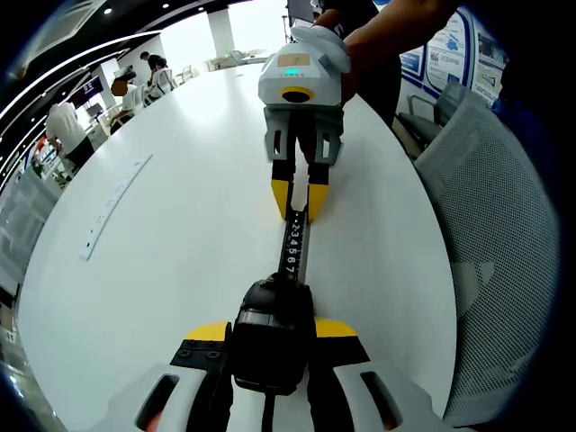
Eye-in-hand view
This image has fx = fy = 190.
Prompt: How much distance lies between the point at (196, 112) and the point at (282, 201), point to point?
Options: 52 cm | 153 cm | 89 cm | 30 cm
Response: 52 cm

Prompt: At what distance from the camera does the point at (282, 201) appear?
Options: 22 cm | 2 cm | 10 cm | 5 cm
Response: 22 cm

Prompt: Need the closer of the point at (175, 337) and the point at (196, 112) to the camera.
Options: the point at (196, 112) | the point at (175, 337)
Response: the point at (175, 337)

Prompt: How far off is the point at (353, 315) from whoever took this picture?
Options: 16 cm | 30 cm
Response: 16 cm

